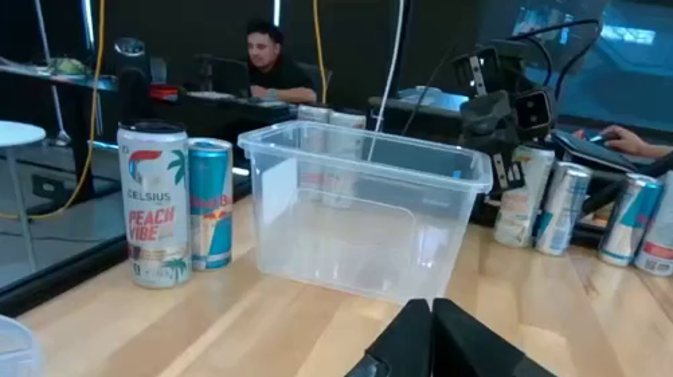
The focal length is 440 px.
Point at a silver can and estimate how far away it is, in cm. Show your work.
Pixel: (571, 179)
Edges: (548, 252), (576, 165)
Apparent size = √((576 − 548)² + (252 − 165)²) = 91 px
True size ≈ 13.4 cm
Depth = focal length × true size ÷ apparent size = 440 × 13.4 ÷ 91 = 64.8 cm
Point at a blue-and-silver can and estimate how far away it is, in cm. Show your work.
Pixel: (637, 201)
Edges: (611, 264), (648, 176)
Apparent size = √((648 − 611)² + (264 − 176)²) = 95 px
True size ≈ 13.9 cm
Depth = focal length × true size ÷ apparent size = 440 × 13.9 ÷ 95 = 64.4 cm
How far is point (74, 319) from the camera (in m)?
0.37
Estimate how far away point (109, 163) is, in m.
3.23
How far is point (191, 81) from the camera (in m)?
2.23
